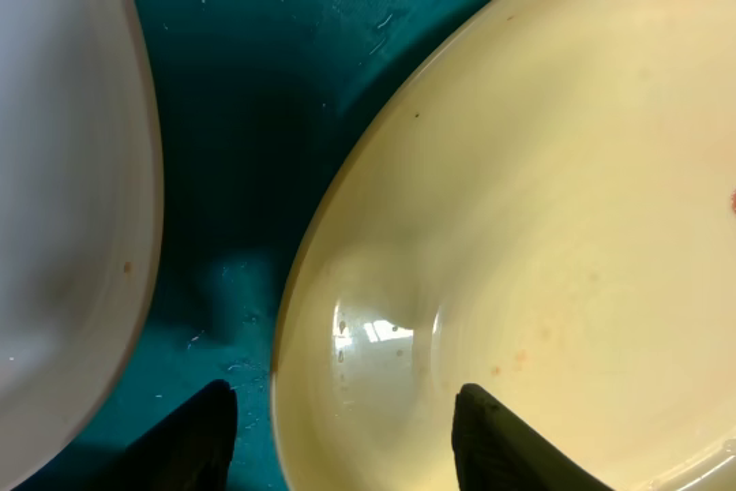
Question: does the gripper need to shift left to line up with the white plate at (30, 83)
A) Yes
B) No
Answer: A)

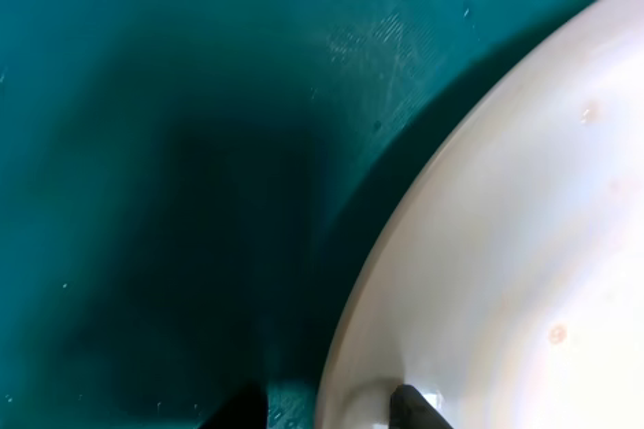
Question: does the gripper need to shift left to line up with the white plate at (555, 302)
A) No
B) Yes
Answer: A)

